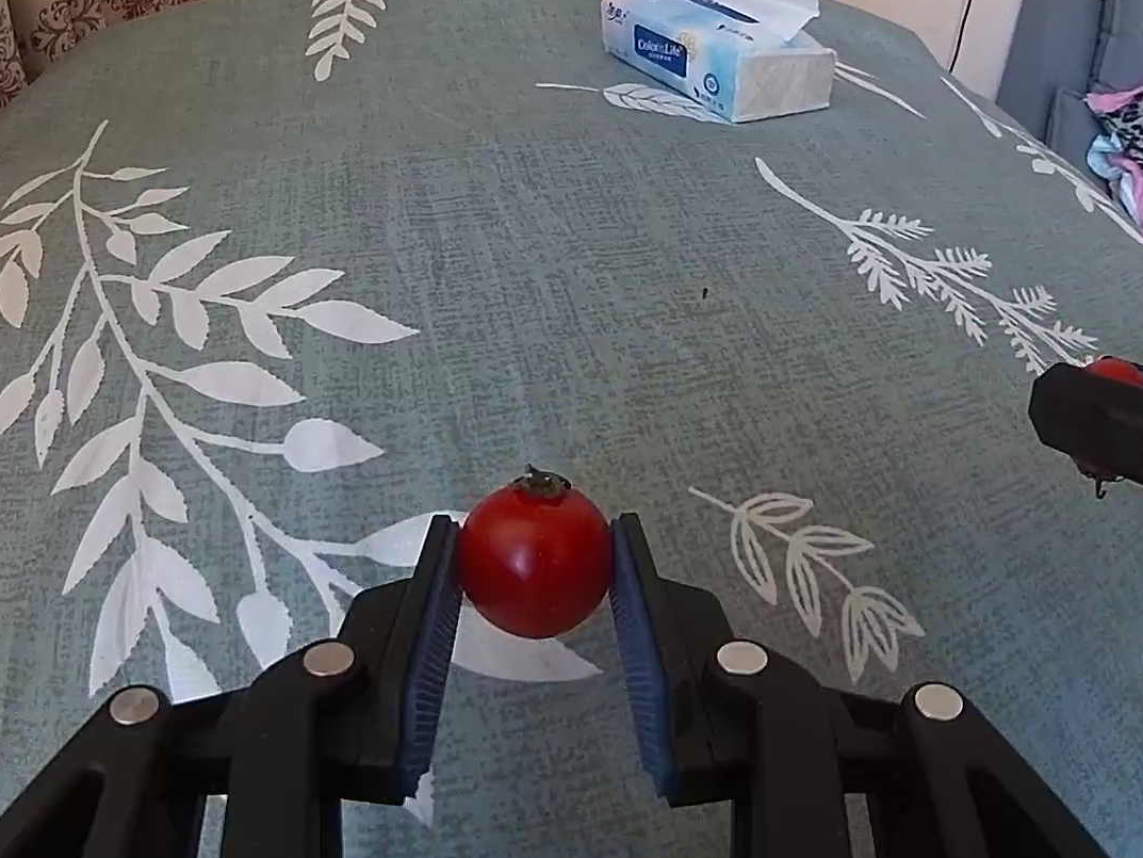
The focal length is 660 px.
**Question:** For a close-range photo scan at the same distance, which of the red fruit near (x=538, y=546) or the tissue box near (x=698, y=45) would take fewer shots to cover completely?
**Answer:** The red fruit.

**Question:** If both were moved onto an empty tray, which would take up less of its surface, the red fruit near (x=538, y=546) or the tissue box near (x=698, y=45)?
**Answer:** The red fruit.

